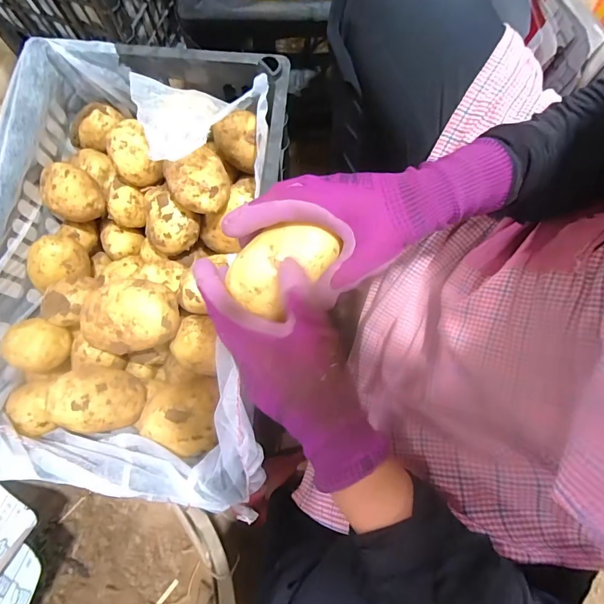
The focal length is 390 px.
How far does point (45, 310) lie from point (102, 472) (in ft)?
0.678

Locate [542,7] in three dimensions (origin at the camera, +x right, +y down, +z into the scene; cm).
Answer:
(29.5, -36.4, 47.8)

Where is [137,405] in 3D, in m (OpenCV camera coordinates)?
(-0.191, 0.118, 0.447)

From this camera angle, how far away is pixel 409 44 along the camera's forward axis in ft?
1.252

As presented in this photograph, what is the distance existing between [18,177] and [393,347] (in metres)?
0.465

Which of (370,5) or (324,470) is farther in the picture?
(370,5)

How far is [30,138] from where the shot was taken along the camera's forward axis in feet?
1.443

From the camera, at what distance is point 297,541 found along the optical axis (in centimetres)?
36.7

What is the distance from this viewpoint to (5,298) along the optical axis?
1.471 feet

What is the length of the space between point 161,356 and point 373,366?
25.9cm

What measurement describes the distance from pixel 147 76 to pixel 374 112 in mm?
292

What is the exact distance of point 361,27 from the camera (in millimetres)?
376

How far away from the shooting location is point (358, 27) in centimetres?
37.7

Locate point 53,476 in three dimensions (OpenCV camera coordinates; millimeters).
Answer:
(-233, 162, 361)

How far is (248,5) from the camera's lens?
1.495 feet

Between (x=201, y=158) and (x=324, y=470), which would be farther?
(x=201, y=158)

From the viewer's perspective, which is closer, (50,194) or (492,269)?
(492,269)

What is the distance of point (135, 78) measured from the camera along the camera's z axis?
465 millimetres

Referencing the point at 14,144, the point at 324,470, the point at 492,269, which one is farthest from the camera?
the point at 14,144

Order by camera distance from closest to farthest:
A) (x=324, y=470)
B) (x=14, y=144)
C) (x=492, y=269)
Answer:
(x=324, y=470)
(x=492, y=269)
(x=14, y=144)

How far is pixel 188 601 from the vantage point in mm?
576

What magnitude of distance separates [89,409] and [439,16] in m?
0.533

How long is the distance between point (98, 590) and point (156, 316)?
44.9cm
